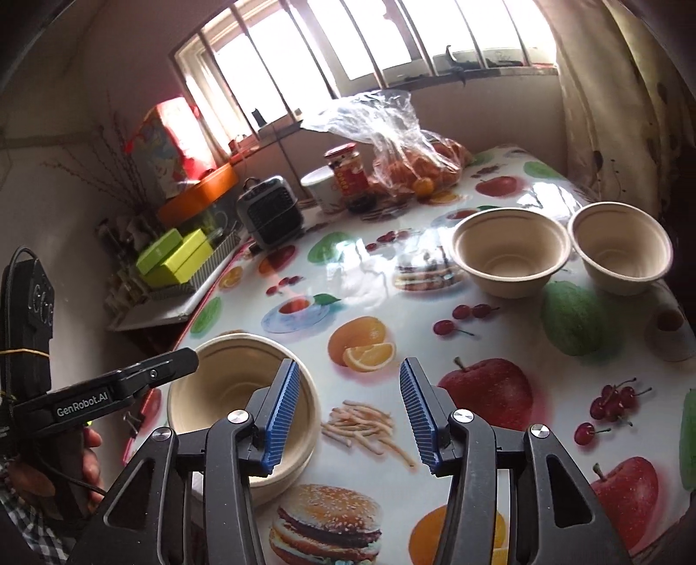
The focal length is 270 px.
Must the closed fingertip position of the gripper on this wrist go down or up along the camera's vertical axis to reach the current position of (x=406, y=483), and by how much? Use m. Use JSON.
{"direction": "down", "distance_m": 0.099}

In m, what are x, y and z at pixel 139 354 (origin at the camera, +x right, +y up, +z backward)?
(-0.950, -0.269, -0.935)

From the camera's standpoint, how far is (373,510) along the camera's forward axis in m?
0.15

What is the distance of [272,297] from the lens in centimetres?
41.0

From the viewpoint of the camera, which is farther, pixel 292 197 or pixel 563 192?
pixel 292 197

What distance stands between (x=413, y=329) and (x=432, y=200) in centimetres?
29.0

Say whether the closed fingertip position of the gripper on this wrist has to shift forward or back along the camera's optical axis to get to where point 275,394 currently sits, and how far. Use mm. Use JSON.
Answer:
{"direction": "back", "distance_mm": 40}

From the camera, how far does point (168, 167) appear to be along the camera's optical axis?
2.038ft

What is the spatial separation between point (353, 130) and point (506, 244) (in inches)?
15.52

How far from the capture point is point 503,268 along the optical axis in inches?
10.25

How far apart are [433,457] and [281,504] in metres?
0.18

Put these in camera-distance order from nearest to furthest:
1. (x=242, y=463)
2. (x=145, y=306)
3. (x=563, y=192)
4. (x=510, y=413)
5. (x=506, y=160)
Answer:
(x=242, y=463) < (x=510, y=413) < (x=563, y=192) < (x=506, y=160) < (x=145, y=306)

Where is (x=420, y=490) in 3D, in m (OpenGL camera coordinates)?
(0.052, -0.138, -0.148)

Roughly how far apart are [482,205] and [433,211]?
8.3 centimetres

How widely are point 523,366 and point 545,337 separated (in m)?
0.04

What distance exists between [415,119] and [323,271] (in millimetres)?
391

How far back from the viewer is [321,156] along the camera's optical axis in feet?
2.33

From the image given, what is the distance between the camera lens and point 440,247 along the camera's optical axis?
0.34 meters

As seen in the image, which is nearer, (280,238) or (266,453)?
(266,453)

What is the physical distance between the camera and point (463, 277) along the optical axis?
0.929 feet

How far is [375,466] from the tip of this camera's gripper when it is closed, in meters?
0.11

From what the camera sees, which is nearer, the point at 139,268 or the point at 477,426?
the point at 477,426

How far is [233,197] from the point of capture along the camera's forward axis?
78.2 centimetres

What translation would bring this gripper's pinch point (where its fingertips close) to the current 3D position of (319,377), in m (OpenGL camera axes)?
(-0.030, -0.046, -0.134)

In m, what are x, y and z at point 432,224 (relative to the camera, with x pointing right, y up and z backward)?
(0.131, 0.111, -0.389)

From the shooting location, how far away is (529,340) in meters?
0.20

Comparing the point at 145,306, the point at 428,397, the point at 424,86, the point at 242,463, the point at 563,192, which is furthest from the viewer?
the point at 145,306
